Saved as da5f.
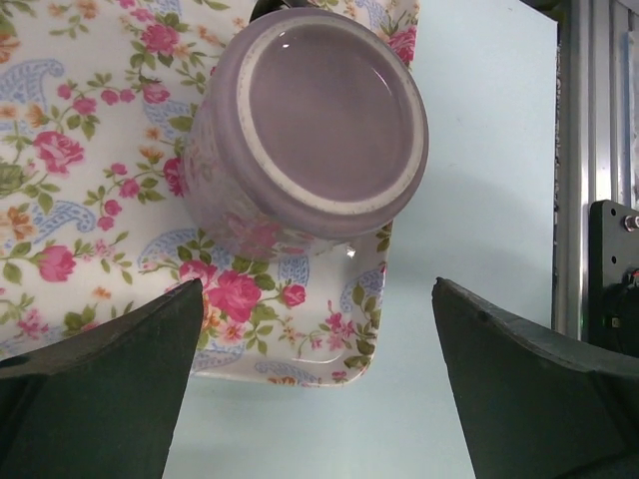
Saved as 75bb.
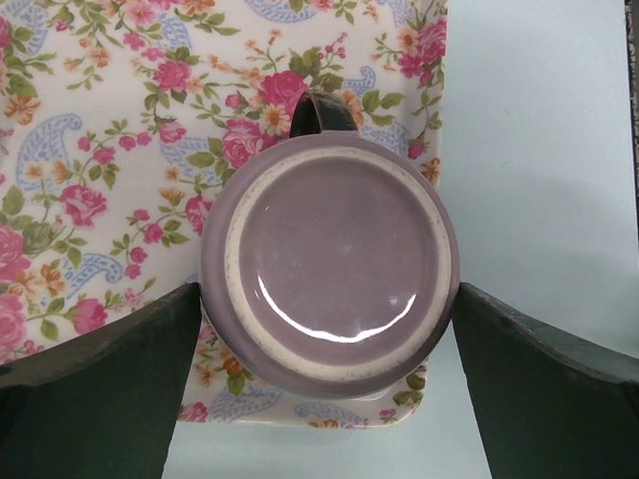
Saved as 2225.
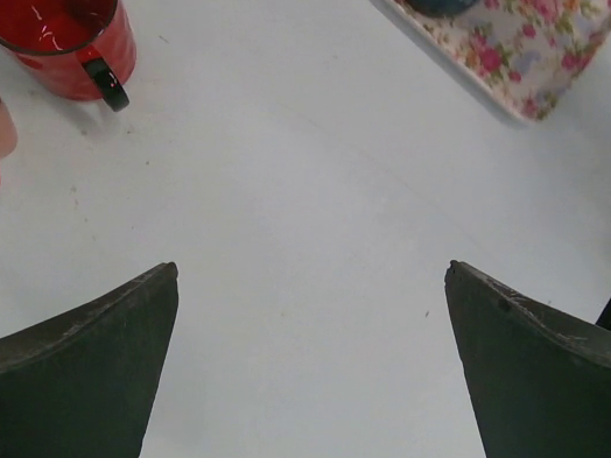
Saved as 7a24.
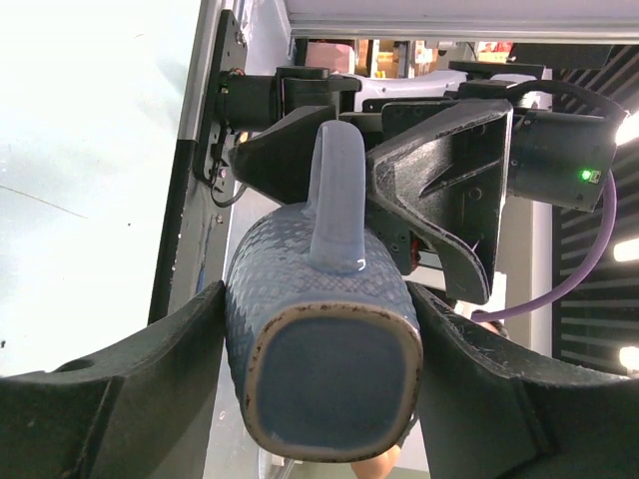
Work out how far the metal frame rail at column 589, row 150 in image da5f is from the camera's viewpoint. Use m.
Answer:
The metal frame rail at column 589, row 150 in image da5f lies at roughly 0.329 m from the camera.
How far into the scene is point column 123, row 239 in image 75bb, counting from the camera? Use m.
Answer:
The z-distance from the camera to point column 123, row 239 in image 75bb is 0.193 m.
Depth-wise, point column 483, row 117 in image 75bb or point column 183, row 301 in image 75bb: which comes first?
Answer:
Point column 483, row 117 in image 75bb and point column 183, row 301 in image 75bb differ in depth, and the closer of them is point column 183, row 301 in image 75bb.
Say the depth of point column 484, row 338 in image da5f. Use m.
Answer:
Point column 484, row 338 in image da5f has a depth from the camera of 0.102 m.
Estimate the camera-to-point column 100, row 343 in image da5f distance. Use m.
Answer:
The range from the camera to point column 100, row 343 in image da5f is 0.086 m.
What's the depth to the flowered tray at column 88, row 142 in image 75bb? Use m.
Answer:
Looking through the camera, the flowered tray at column 88, row 142 in image 75bb is about 0.197 m away.
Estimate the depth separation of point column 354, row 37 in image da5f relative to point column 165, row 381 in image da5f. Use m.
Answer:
Seen from the camera, point column 354, row 37 in image da5f lies further off than point column 165, row 381 in image da5f by about 0.025 m.
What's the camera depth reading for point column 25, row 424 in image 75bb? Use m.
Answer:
The estimated depth of point column 25, row 424 in image 75bb from the camera is 0.065 m.
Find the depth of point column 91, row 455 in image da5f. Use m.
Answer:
The depth of point column 91, row 455 in image da5f is 0.078 m.
